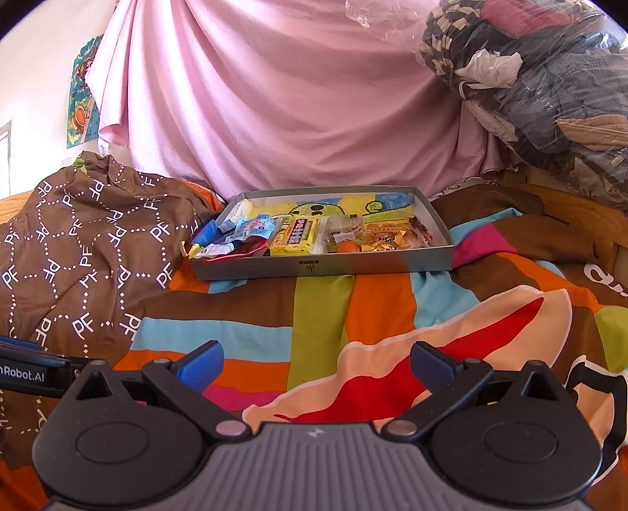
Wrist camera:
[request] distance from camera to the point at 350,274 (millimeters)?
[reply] 354 mm
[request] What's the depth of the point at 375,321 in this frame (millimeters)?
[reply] 304 mm
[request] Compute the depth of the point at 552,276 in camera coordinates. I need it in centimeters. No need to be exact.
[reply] 24 cm
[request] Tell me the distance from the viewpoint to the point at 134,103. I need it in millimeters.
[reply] 496 mm
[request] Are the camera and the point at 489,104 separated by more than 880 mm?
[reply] No
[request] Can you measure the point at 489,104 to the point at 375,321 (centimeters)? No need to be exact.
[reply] 43 cm
